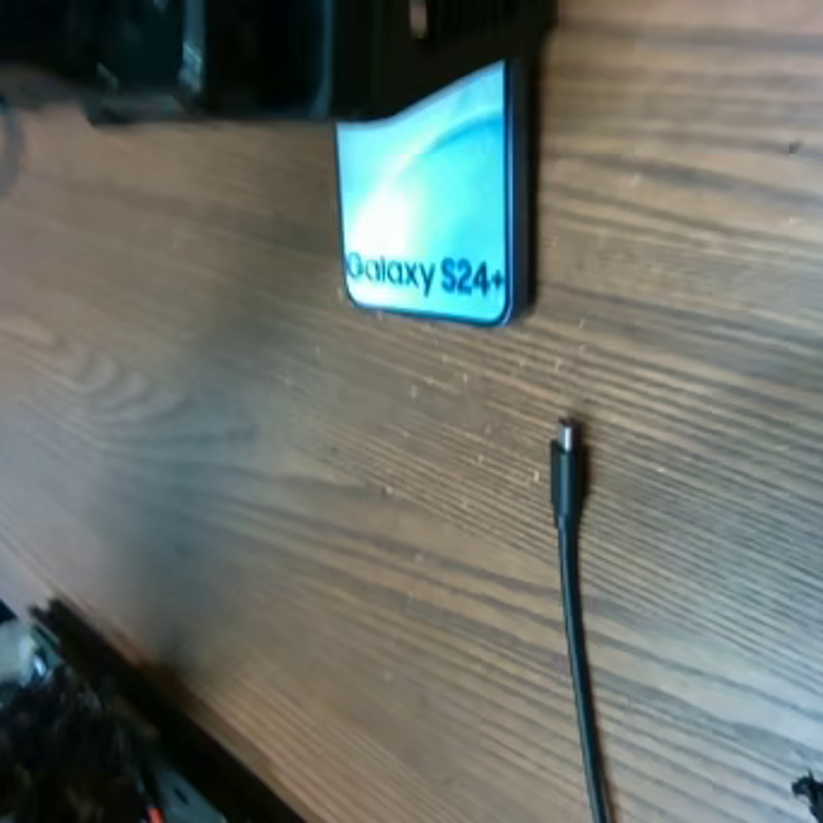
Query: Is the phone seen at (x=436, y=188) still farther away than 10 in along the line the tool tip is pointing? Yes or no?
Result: no
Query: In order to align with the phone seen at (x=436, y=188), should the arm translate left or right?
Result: left
